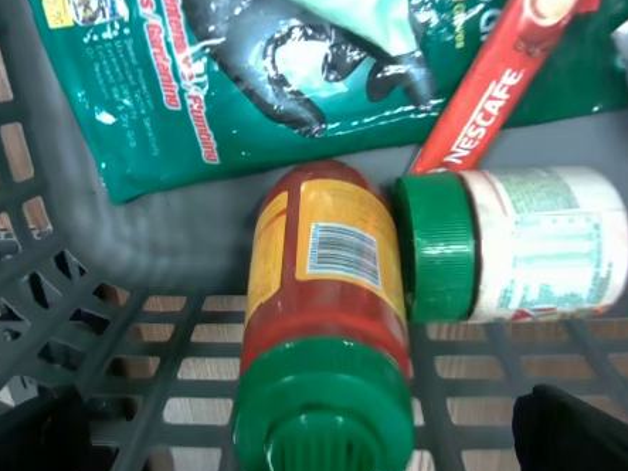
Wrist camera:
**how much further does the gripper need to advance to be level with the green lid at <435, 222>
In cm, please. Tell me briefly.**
10.1 centimetres in the pointing direction.

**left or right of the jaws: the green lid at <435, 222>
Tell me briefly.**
Should be right.

